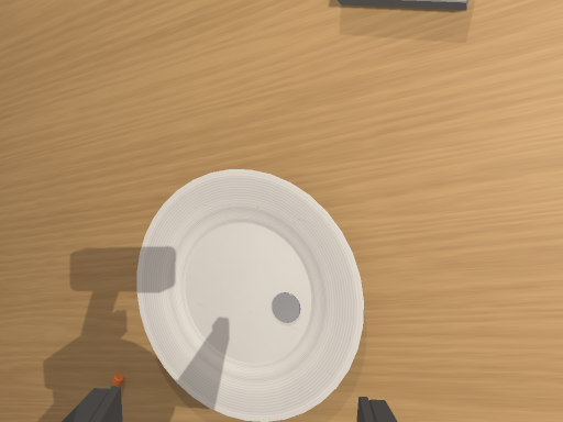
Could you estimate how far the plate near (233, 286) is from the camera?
41.5 cm
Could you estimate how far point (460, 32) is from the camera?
33.2 cm
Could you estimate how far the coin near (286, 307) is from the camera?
39.4 cm
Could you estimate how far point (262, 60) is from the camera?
39.4 cm
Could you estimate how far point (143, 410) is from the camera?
47.1 cm
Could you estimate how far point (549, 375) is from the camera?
32.4 cm
